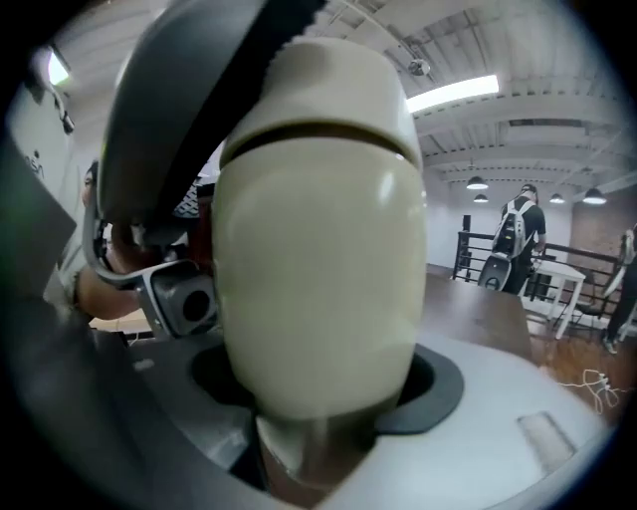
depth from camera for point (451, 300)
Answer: Approximately 590mm.
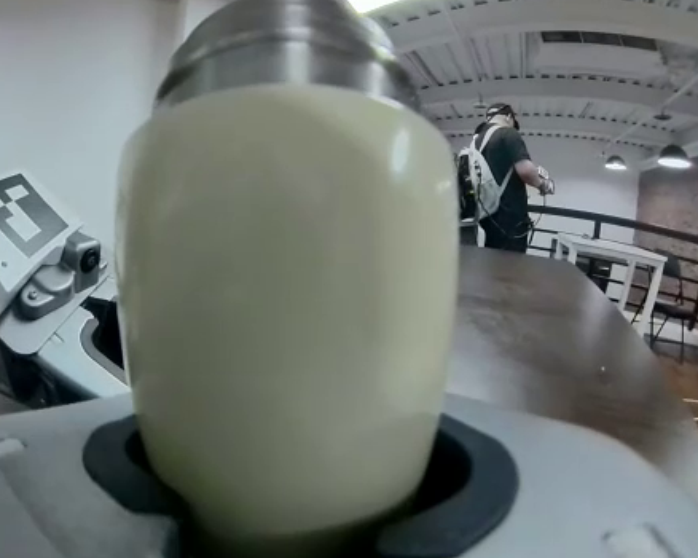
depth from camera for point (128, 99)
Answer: Approximately 817mm.
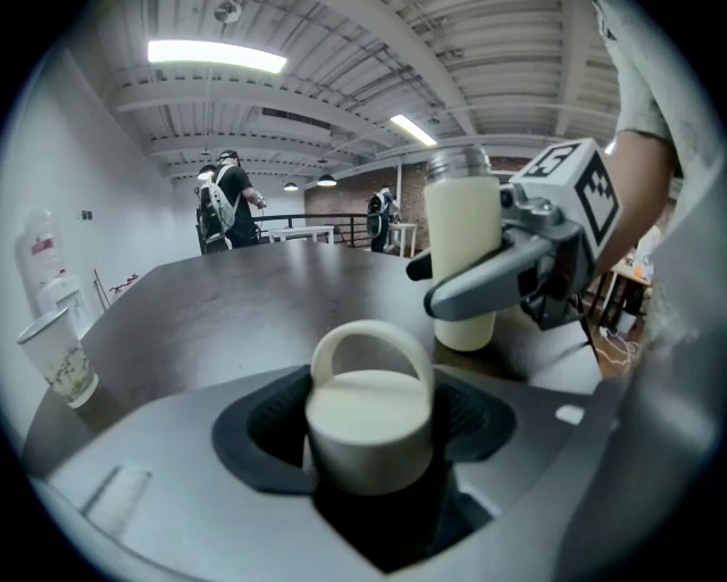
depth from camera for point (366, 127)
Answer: Approximately 2623mm.
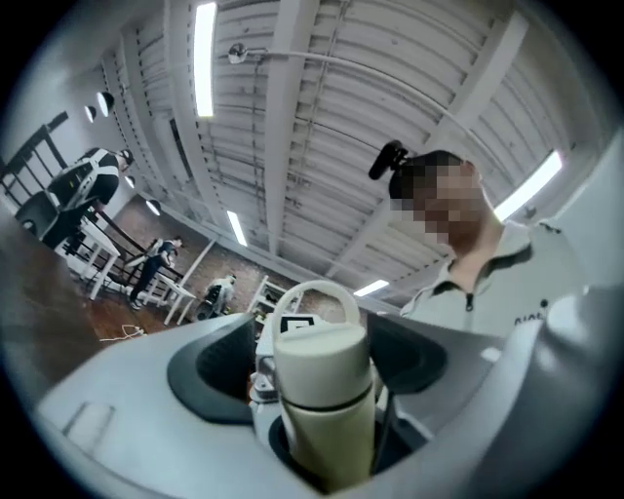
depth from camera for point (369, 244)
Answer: Approximately 2589mm.
